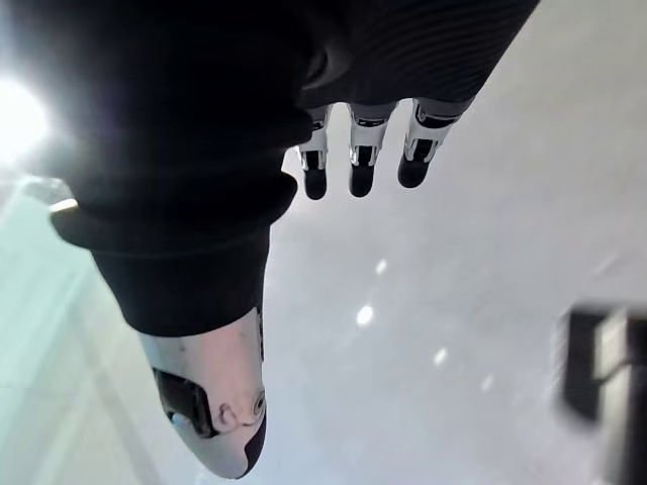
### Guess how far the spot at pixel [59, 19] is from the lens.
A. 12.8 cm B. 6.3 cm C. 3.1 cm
C

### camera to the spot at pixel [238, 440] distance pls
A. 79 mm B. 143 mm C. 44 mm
A

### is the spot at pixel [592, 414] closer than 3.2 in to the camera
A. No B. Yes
A

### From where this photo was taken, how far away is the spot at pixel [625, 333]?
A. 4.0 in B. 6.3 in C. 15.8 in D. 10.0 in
B

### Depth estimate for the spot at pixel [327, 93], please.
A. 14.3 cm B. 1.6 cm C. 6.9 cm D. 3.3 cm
C

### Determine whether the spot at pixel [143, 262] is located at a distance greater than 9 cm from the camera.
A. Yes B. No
B

